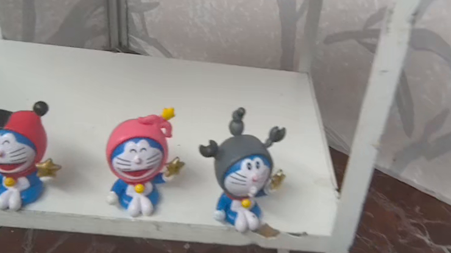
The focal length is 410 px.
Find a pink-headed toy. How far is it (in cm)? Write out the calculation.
Pixel: (139, 147)
Edges: (134, 119), (150, 213)
Apparent span = √((150 - 134)² + (213 - 119)²) = 95 px
Physical span ≈ 4.6 cm
Distance = focal length · physical span / apparent span = 410 · 4.6 / 95 = 19.9 cm
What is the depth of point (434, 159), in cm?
55.2
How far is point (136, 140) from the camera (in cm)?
19.5
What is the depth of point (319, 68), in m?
0.618
